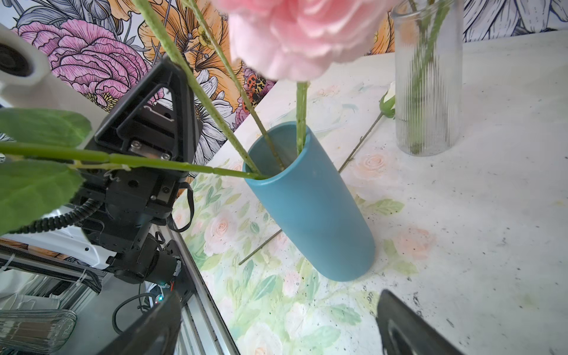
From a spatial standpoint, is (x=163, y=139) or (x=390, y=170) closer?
(x=163, y=139)

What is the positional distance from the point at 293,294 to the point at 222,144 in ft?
2.053

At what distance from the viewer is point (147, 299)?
1.600ft

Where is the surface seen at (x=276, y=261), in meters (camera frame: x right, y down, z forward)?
(-0.004, 0.128, 0.368)

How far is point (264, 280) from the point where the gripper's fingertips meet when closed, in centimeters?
28.7

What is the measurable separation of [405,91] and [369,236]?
206 mm

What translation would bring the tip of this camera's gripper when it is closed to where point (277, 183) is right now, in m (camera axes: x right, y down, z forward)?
(0.000, -0.053, 0.061)

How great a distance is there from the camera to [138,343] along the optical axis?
0.066 m

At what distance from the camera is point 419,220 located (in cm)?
28.5

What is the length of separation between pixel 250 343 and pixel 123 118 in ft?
1.095

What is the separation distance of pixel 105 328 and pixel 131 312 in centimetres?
11.3

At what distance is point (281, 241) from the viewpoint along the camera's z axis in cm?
38.6

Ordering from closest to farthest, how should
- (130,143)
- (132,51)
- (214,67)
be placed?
(130,143)
(132,51)
(214,67)

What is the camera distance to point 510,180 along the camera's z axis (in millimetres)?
257

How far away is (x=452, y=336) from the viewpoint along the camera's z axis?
0.696 ft

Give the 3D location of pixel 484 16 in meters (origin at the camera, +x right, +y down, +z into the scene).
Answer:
(0.407, -0.319, 0.396)

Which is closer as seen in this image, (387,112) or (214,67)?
(387,112)

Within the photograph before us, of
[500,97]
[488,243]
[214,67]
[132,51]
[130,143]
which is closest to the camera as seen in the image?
[130,143]

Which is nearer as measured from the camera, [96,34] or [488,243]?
[488,243]

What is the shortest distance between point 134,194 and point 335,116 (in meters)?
0.463

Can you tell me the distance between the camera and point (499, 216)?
0.244 m

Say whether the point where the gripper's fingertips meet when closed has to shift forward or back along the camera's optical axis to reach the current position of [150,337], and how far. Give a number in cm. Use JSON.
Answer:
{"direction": "back", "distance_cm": 2.3}

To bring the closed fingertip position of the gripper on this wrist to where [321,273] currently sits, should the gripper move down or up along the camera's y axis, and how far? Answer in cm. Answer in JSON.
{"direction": "down", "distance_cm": 6.6}

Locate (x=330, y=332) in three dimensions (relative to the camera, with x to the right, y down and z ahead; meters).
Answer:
(0.071, 0.183, 0.269)

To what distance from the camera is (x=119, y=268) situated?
0.362m

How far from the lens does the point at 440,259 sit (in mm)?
250

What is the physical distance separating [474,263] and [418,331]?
251mm
